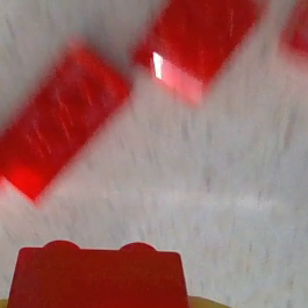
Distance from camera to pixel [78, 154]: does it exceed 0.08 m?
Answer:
Yes
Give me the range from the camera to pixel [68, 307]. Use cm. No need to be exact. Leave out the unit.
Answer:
7
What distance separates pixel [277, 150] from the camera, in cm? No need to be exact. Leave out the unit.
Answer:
20
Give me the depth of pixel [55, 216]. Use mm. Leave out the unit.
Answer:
219
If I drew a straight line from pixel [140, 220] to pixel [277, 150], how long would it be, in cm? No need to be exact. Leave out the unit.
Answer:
7
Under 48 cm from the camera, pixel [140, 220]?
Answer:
Yes
